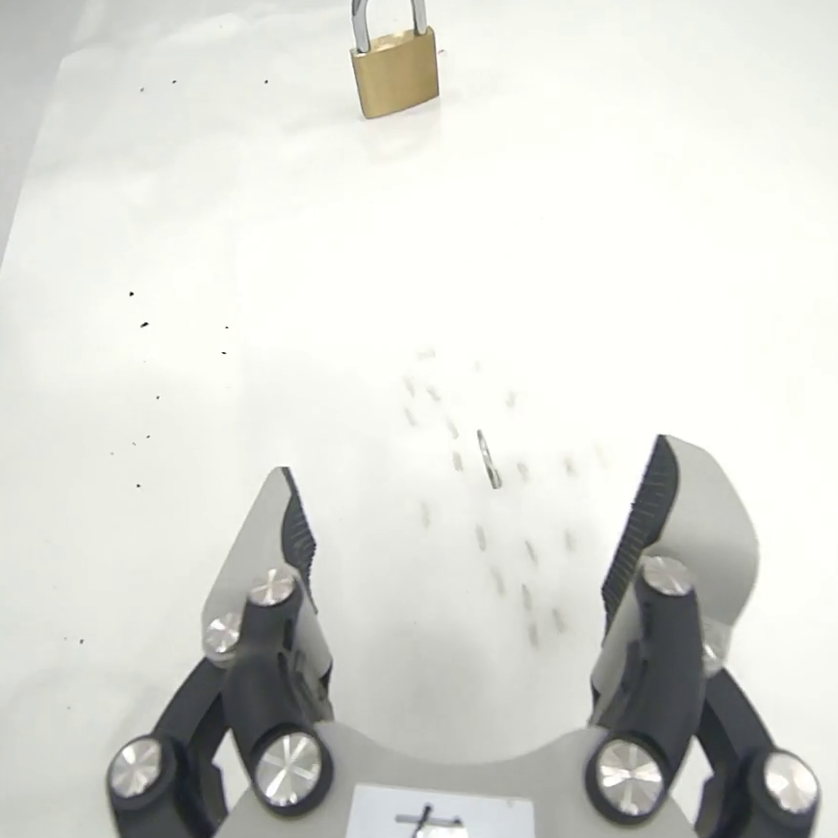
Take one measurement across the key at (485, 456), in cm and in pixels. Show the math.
True span ≈ 2.3 cm
Edge pixels: (476, 431), (498, 488)
Span in pixels = √((498 - 476)² + (488 - 431)²) = 61 px
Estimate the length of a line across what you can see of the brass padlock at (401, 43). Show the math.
True span ≈ 4.1 cm
Edge pixels: (354, 48), (435, 41)
Span in pixels = √((435 - 354)² + (48 - 41)²) = 81 px
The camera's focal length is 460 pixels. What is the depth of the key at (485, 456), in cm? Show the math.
Depth = focal length × true span / span in pixels = 460 × 2.3 / 61 = 17.3 cm
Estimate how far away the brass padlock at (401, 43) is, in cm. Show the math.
Depth = focal length × true span / span in pixels = 460 × 4.1 / 81 = 23.3 cm
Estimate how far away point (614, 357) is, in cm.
18.2
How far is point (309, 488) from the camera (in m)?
0.173
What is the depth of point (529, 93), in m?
0.245
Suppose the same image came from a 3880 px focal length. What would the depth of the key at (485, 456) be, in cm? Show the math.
Depth = focal length × true span / span in pixels = 3880 × 2.3 / 61 = 146.3 cm
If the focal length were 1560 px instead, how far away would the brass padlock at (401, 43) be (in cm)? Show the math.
Depth = focal length × true span / span in pixels = 1560 × 4.1 / 81 = 79.0 cm
